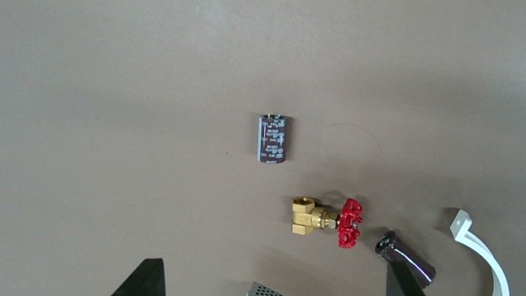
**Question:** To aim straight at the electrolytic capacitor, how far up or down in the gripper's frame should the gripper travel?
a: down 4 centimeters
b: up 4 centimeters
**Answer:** b

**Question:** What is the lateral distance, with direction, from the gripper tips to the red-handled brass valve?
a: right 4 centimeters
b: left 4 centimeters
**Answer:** a

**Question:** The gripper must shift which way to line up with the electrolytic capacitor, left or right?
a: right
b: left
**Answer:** b

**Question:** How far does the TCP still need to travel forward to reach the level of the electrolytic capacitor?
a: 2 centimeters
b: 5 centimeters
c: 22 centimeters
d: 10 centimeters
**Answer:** c

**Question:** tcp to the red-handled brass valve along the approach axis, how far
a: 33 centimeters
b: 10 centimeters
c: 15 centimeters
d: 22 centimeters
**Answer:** d

